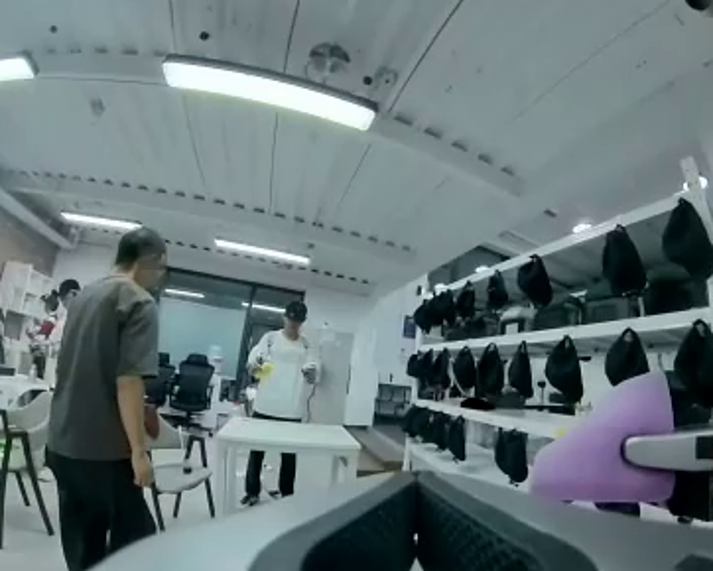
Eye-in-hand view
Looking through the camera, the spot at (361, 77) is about 1.72 m away.
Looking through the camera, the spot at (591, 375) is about 3.11 m away.
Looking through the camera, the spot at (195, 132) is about 2.34 m away.
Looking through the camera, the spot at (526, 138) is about 1.86 m away.
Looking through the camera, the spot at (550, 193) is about 2.03 m away.
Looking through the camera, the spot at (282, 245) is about 4.37 m away.
